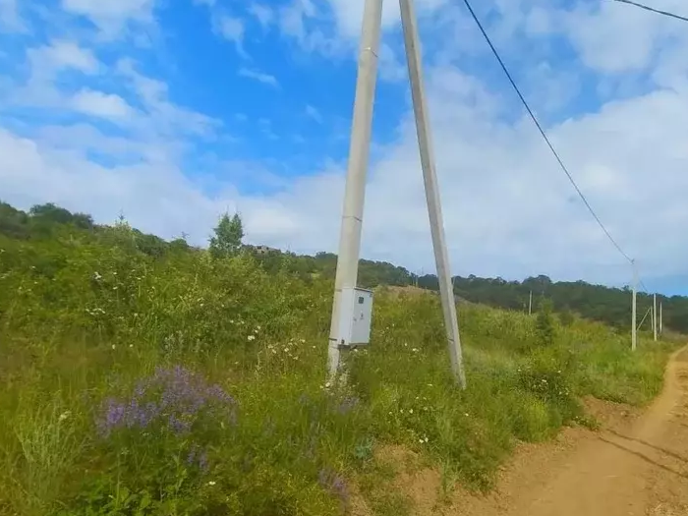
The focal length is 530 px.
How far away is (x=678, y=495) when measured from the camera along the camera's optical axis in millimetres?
5327

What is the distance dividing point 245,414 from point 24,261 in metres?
4.13

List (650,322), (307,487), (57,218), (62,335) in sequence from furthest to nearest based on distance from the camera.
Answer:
(650,322) > (57,218) > (62,335) > (307,487)

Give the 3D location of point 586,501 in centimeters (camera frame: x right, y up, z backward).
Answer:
(251, -253, -518)

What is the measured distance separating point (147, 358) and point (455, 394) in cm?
404

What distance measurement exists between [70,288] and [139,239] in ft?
12.6

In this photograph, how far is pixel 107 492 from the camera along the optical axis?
10.1 ft

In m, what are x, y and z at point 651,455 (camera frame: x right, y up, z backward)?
(4.37, -2.82, -7.04)

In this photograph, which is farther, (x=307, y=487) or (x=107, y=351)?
(x=107, y=351)

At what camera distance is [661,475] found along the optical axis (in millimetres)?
6095

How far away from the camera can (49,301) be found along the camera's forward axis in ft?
20.3

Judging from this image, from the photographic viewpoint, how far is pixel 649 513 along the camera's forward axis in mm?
4846

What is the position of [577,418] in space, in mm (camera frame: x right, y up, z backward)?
(3980, -2739, -8571)

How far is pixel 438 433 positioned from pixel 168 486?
10.9 feet

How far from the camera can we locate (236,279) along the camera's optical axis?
883cm

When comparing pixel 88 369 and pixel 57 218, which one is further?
pixel 57 218

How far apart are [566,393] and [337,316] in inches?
204

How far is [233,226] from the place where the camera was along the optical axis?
15.6 m

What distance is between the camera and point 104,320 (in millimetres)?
5999

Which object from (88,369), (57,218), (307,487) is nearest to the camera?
(307,487)

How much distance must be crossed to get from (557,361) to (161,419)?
27.8ft

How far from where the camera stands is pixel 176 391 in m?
3.82

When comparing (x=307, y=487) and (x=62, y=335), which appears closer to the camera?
(x=307, y=487)
